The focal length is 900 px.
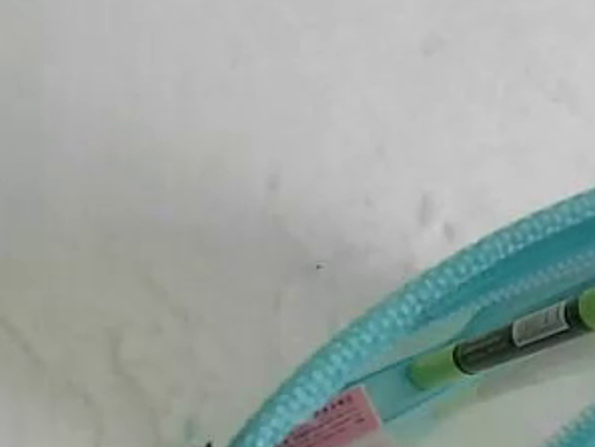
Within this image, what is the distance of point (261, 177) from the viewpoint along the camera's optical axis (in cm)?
33.8

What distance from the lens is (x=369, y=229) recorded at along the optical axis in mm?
330

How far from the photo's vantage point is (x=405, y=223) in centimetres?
33.0

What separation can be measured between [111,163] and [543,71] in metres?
0.165

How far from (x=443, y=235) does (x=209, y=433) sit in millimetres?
109

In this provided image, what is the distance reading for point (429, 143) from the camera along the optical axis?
13.36 inches

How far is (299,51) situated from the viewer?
35.3 cm

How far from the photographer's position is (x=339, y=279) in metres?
0.324

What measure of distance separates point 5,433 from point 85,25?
0.160 metres

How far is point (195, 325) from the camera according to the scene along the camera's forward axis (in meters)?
0.321

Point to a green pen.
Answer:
(539, 335)

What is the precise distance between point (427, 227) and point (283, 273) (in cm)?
5.5

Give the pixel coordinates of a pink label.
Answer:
(319, 433)

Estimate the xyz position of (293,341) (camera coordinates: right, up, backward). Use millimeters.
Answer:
(-1, -42, -317)

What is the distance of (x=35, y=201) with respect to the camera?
1.107 ft

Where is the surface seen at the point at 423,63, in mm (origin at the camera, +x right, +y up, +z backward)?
(47, 60, -350)
